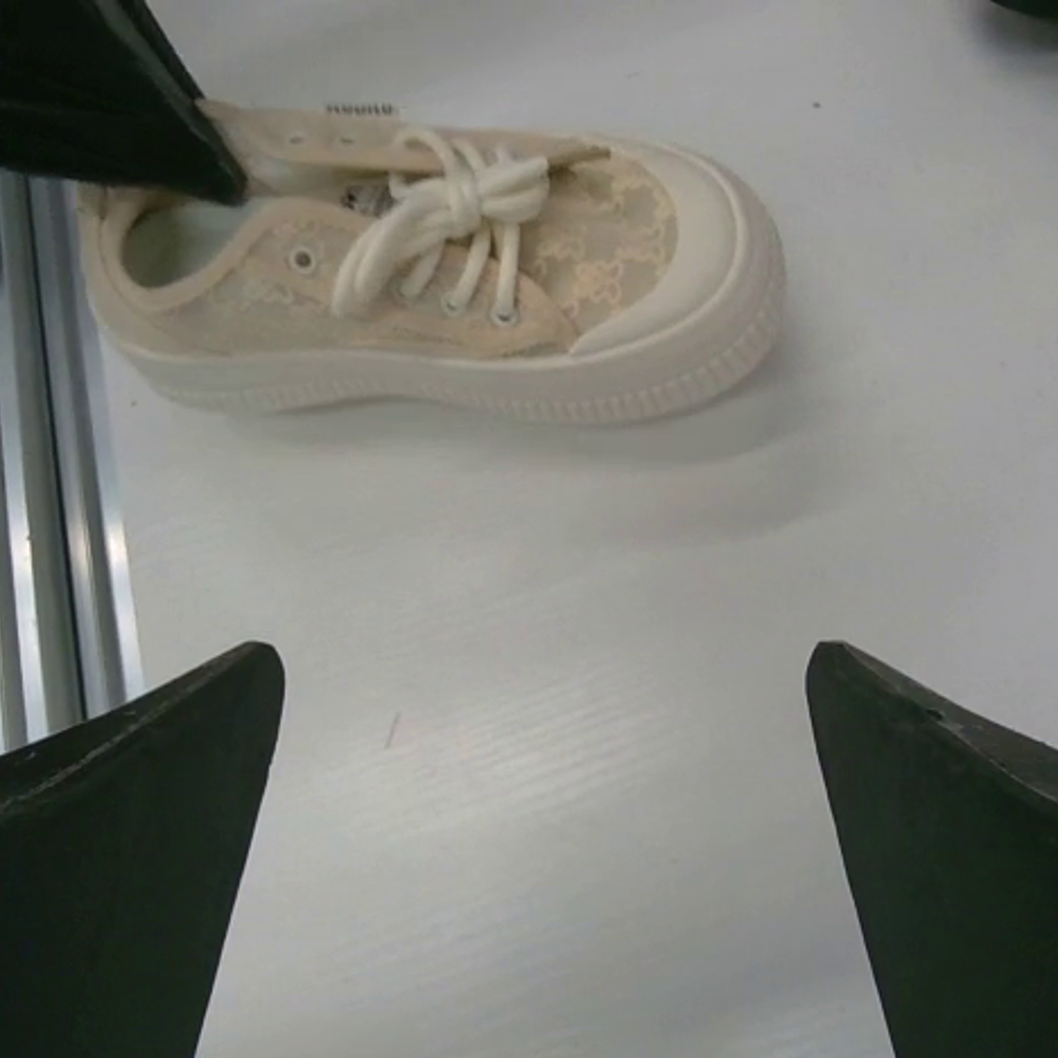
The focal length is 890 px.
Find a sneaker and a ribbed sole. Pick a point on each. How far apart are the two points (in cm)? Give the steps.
Sneaker: at (507, 272), depth ≈ 27.2 cm
Ribbed sole: at (643, 383), depth ≈ 28.9 cm
Gap across the image ≈ 5.3 cm
Depth gap = 28.9 - 27.2 = 1.7 cm
Total distance = √(gap across the image² + depth gap²) = √(5.3² + 1.7²) = 5.6 cm
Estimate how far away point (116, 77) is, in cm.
25.9
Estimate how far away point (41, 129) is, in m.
0.26
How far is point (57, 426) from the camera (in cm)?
39.5
